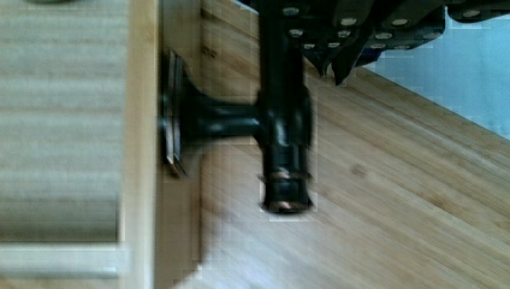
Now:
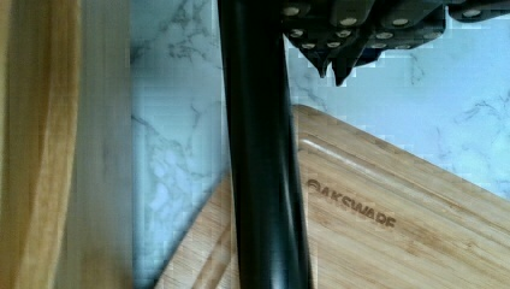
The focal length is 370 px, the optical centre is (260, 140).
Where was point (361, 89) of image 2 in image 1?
out of view
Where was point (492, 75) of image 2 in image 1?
out of view
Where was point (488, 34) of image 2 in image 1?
out of view
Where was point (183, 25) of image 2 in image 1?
out of view
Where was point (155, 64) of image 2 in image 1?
out of view
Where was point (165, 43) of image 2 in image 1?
out of view
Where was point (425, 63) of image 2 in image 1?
out of view
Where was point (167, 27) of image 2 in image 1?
out of view
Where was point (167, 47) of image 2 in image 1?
out of view
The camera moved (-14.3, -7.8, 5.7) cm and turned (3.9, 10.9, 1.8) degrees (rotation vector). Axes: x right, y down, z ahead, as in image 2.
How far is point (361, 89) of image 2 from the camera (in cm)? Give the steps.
In image 1: out of view, so can't triangulate
Depth by eye ≈ 22.3 cm
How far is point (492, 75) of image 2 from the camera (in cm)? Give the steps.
In image 1: out of view, so can't triangulate
Depth by eye ≈ 24.3 cm
